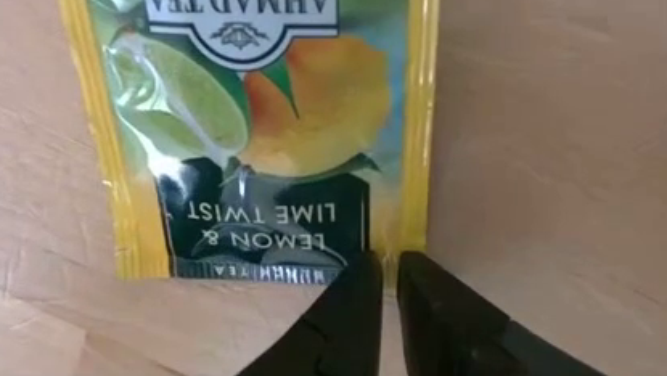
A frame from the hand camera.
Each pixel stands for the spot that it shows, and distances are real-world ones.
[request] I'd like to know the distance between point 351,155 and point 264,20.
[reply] Approx. 2.7cm.
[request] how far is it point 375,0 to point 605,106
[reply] Approx. 4.5cm.
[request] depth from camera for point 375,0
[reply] Approx. 8.2cm.
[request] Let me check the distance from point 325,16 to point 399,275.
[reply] Approx. 5.0cm.
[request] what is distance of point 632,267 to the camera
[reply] Approx. 10.1cm.
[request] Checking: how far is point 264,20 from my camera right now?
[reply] Approx. 8.4cm.
